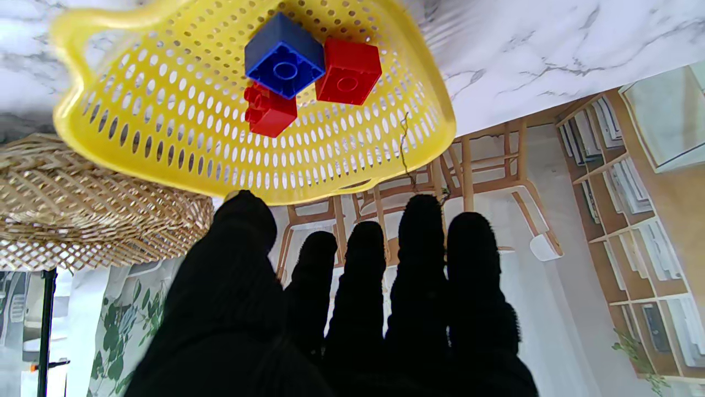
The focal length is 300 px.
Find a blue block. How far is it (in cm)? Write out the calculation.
Location: (285, 64)
Endpoints: (261, 84), (309, 33)
Size in pixels = sqrt((309 - 261)**2 + (84 - 33)**2) = 70 px
True size ~ 3.7 cm
Depth = focal length * true size / size in pixels = 300 * 3.7 / 70 = 15.9 cm
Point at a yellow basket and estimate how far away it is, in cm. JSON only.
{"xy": [150, 111], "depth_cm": 16.8}
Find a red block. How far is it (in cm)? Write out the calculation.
Location: (346, 83)
Endpoints: (344, 102), (354, 43)
Size in pixels = sqrt((354 - 344)**2 + (102 - 43)**2) = 60 px
True size ~ 3.4 cm
Depth = focal length * true size / size in pixels = 300 * 3.4 / 60 = 17.0 cm
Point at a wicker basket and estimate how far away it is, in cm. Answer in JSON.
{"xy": [57, 189], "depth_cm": 20.9}
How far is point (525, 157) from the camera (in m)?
0.609
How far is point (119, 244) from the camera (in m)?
0.432
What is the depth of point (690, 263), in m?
0.472
